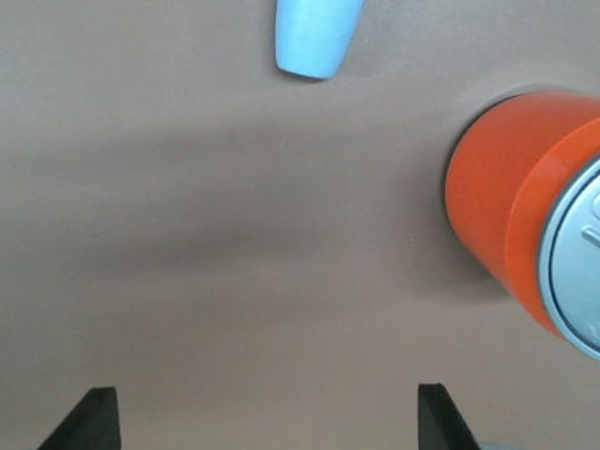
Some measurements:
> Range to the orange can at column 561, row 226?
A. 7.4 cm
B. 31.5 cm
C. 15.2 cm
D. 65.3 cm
B. 31.5 cm
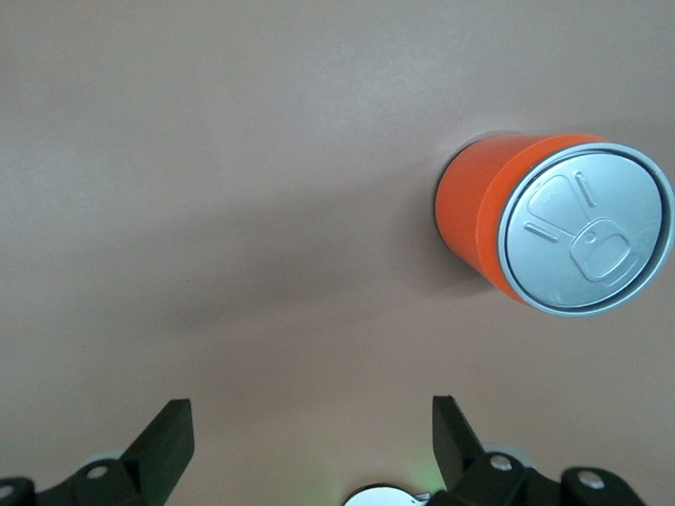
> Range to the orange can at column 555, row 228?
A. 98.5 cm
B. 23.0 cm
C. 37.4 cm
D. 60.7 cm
C. 37.4 cm
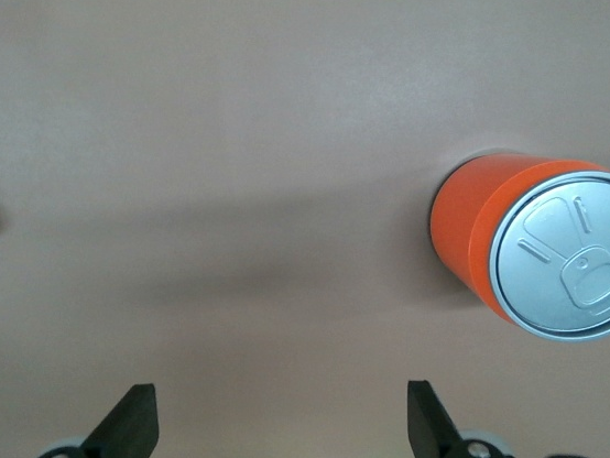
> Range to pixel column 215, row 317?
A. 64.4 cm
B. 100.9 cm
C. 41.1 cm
A. 64.4 cm
